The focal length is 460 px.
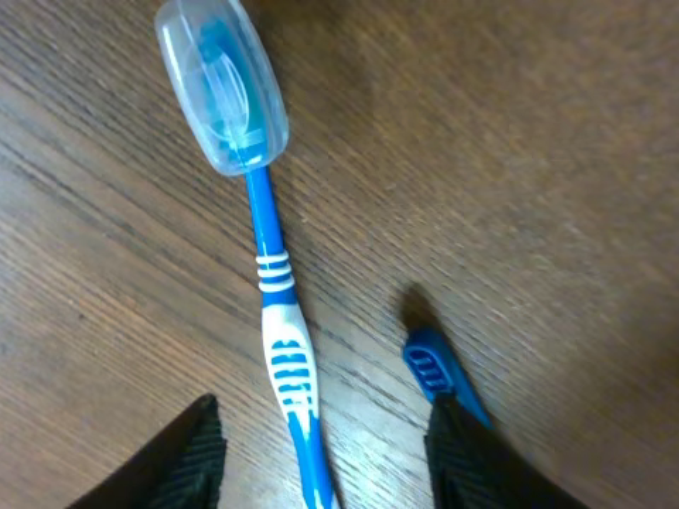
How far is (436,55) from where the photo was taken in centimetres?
11.5

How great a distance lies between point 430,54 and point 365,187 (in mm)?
37

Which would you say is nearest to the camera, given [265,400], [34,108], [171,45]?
[171,45]

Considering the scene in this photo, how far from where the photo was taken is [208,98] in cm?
9.3

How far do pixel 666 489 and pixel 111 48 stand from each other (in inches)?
8.68

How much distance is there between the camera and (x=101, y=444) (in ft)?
0.48

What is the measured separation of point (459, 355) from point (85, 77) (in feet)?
0.42

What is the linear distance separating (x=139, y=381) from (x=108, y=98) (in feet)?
0.27

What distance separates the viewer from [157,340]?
135mm

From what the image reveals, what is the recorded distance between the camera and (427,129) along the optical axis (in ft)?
0.39

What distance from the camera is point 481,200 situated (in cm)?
12.6

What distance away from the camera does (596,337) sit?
14.1 cm

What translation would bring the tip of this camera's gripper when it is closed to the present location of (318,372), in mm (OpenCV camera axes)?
(-3, 2, 45)

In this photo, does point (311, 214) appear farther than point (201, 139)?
Yes

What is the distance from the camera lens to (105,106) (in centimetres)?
11.5

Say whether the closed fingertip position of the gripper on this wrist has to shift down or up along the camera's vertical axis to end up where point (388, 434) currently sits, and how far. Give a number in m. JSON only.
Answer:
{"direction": "down", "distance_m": 0.025}

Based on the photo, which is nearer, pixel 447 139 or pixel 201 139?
pixel 201 139

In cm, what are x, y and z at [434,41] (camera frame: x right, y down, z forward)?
(2.4, -5.3, 11.4)

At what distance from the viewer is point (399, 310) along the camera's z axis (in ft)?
0.44

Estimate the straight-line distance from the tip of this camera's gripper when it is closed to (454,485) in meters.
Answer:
0.03

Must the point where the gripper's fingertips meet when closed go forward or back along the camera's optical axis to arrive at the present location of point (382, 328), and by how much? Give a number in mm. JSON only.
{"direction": "forward", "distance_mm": 42}

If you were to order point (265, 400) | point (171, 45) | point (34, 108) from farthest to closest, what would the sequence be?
point (265, 400)
point (34, 108)
point (171, 45)

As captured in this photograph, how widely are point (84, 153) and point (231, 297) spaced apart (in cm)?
5.5

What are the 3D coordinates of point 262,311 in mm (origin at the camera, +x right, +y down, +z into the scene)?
(-23, 17, 134)

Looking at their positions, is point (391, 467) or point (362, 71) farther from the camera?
point (391, 467)

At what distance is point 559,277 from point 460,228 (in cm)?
3.4

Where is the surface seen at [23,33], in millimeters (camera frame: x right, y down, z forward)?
(-77, -54, 109)
